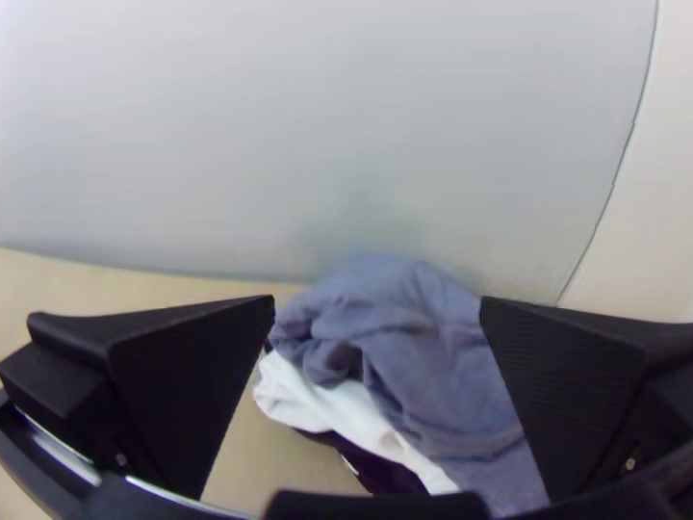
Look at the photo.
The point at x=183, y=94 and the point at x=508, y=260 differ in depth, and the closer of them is the point at x=183, y=94.
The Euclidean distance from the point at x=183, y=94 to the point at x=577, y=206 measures 64 centimeters.
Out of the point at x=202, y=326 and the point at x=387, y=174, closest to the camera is the point at x=202, y=326.
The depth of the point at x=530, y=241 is 52 centimeters.
